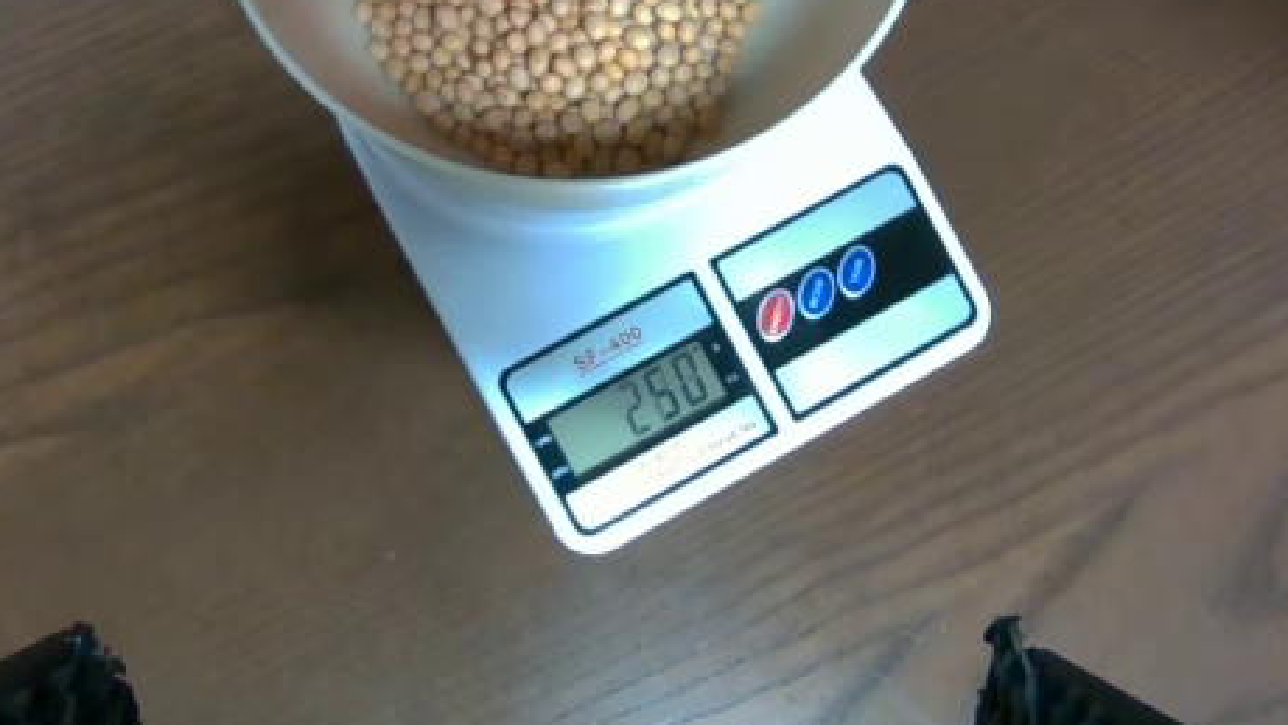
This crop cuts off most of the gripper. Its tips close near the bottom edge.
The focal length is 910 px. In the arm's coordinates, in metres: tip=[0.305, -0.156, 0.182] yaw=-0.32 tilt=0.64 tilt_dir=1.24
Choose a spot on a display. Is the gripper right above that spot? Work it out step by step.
Display: pixel (673, 390)
Spot straight below the gripper: (551, 599)
Error right in the image ~ 0.036 m
Error up in the image ~ 0.061 m
Image right, in the arm's axes = (cos(yaw), sin(yaw)) = (cos(-0.32), sin(-0.32)) = (0.949, -0.315)
Image up, in the arm's axes = (-sin(yaw), cos(yaw)) = (0.315, 0.949)
Move = error right * image right + error up * image up = 0.036 * (0.949, -0.315) + 0.061 * (0.315, 0.949) = (0.053, 0.047) m
Target = tip + move = (0.305, -0.156) + (0.053, 0.047) = (0.358, -0.109) m
Length of the move = sqrt(0.053**2 + 0.047**2) = 0.071 m
Lined up (within 0.02 m)? 0.071 >= 0.02, so no
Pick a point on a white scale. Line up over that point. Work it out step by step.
White scale: pixel (679, 331)
Spot straight below the gripper: (551, 599)
Error right in the image ~ 0.037 m
Error up in the image ~ 0.080 m
Image right, in the arm's axes = (cos(yaw), sin(yaw)) = (cos(-0.32), sin(-0.32)) = (0.949, -0.315)
Image up, in the arm's axes = (-sin(yaw), cos(yaw)) = (0.315, 0.949)
Move = error right * image right + error up * image up = 0.037 * (0.949, -0.315) + 0.080 * (0.315, 0.949) = (0.060, 0.064) m
Target = tip + move = (0.305, -0.156) + (0.060, 0.064) = (0.365, -0.092) m
Length of the move = sqrt(0.060**2 + 0.064**2) = 0.088 m
Lined up before the move (within 0.02 m)? 0.088 >= 0.02, so no
